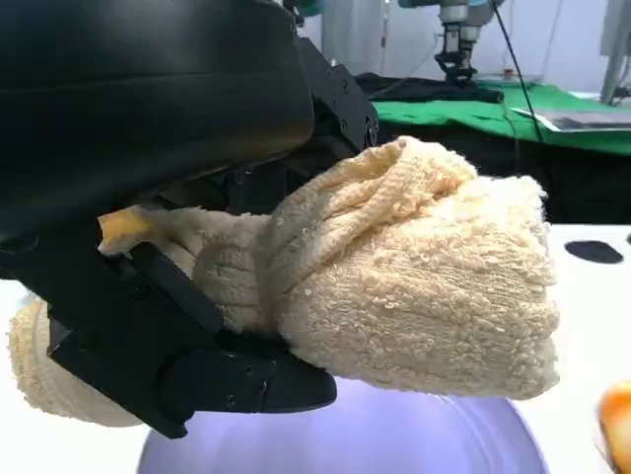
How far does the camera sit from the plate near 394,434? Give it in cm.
It's roughly 22.1 centimetres from the lens.

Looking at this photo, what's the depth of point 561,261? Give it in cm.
41.7 centimetres or so.

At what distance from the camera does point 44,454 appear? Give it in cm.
22.0 centimetres from the camera.

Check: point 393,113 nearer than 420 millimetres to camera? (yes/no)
No

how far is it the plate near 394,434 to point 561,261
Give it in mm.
Roughly 307 millimetres in a straight line.

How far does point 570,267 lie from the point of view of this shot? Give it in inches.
Its depth is about 16.0 inches.

